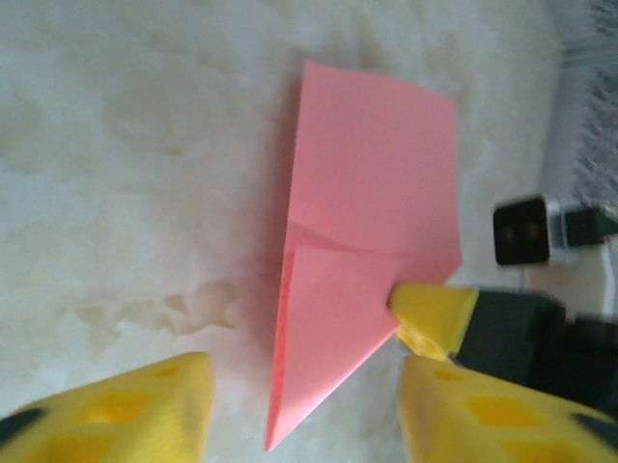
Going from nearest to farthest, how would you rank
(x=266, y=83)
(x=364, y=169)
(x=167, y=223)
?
(x=167, y=223)
(x=266, y=83)
(x=364, y=169)

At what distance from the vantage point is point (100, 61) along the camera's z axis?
0.466 feet

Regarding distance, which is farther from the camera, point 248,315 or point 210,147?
point 248,315

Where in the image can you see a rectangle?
(372, 232)

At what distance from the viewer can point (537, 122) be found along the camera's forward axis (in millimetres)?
570

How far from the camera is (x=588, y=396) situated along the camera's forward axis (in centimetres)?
16.0

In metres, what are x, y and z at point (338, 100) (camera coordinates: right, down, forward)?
(0.021, -0.079, 0.225)

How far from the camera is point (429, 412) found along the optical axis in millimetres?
73

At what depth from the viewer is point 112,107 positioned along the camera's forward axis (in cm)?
14.7

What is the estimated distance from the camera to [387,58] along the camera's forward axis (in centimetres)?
27.3

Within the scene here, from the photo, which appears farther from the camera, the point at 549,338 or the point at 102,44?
the point at 549,338

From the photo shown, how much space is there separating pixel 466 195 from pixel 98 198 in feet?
1.20

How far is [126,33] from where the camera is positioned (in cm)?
14.7

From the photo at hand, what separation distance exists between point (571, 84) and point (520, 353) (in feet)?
2.29

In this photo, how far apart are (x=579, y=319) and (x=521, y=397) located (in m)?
0.15

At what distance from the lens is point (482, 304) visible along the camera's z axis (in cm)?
17.2

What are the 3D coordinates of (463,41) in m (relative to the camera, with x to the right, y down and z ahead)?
(0.153, -0.183, 0.358)

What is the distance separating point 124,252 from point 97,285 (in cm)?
1.7
